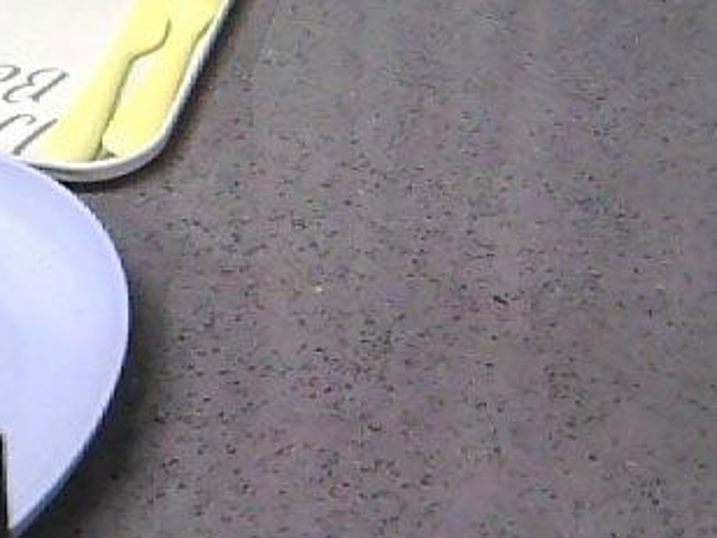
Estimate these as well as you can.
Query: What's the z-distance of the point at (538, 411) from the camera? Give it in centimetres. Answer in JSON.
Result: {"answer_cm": 38.8}
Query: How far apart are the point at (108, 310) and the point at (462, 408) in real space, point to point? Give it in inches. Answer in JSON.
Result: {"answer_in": 4.8}
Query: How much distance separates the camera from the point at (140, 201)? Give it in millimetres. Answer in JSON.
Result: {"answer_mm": 462}
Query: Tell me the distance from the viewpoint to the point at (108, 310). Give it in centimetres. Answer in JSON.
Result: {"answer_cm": 38.1}
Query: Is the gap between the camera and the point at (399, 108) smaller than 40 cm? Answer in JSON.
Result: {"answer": false}
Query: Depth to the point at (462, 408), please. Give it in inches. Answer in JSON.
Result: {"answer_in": 15.3}
